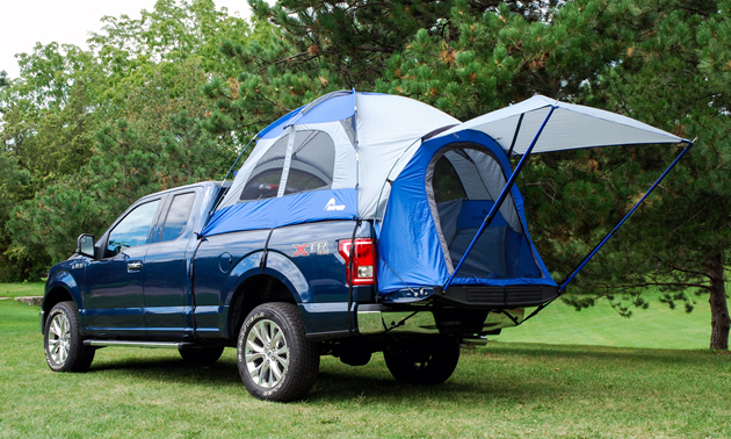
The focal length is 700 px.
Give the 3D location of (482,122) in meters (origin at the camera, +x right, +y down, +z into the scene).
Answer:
(0.88, -0.74, 5.29)

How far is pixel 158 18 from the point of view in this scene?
147 feet

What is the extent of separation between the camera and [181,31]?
43781mm

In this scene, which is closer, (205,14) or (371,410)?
(371,410)

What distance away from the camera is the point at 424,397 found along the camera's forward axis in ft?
20.3

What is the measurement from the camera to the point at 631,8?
9305 millimetres

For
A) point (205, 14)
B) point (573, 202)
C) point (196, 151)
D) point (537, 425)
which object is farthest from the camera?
point (205, 14)

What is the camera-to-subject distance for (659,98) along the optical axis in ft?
29.4

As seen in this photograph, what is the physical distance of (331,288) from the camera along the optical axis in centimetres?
546

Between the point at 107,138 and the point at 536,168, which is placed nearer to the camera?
the point at 536,168

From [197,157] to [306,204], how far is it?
13.4 m

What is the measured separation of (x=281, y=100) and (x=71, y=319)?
15.4ft

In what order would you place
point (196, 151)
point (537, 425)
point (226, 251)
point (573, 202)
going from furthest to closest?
point (196, 151) > point (573, 202) > point (226, 251) > point (537, 425)

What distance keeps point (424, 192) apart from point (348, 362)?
1.80m

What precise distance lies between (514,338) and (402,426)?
85.2ft

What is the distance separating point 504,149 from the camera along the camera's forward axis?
271 inches

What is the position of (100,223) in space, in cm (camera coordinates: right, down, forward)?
(-605, 9, 1592)

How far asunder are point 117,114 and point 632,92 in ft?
126

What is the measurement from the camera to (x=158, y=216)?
7469 millimetres

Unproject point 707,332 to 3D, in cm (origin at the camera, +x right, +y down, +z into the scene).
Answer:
(1552, 514, 3169)

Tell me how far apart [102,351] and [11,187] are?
32184mm

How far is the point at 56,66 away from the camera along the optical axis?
51.2 meters

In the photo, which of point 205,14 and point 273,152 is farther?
point 205,14
